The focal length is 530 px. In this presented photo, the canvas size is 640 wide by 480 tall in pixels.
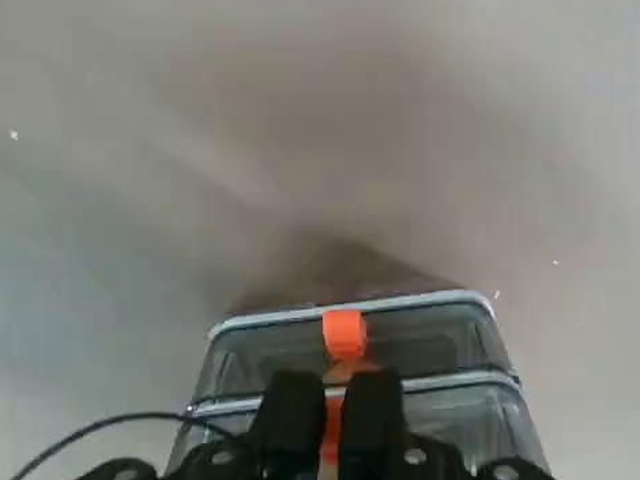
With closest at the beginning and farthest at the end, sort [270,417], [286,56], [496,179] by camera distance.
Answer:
[270,417], [286,56], [496,179]

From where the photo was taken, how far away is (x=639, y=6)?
0.163m

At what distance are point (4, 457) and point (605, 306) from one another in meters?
0.328

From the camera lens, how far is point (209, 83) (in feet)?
0.615

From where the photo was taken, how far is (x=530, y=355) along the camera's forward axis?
0.254 m

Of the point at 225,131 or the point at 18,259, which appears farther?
the point at 18,259

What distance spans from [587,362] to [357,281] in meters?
0.128

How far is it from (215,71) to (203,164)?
0.120ft

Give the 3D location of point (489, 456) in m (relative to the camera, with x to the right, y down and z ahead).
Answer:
(0.057, 0.072, 0.172)

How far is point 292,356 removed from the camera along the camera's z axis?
21.8cm

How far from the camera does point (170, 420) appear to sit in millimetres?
287

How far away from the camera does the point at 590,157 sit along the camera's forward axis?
0.194 metres

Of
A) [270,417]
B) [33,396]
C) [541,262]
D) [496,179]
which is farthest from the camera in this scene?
[33,396]

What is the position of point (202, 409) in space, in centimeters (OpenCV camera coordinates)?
(-4.4, 6.4, 20.3)

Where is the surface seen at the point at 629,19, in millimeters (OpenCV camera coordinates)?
(104, -74, 166)

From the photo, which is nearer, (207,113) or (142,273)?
(207,113)

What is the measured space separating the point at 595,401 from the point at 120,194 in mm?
256

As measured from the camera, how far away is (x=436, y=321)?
22.0cm

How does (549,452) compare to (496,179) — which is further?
(549,452)

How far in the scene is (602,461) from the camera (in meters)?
0.300

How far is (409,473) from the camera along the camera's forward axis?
96 millimetres

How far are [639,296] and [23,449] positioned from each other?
0.330 metres

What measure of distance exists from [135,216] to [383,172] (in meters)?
0.101
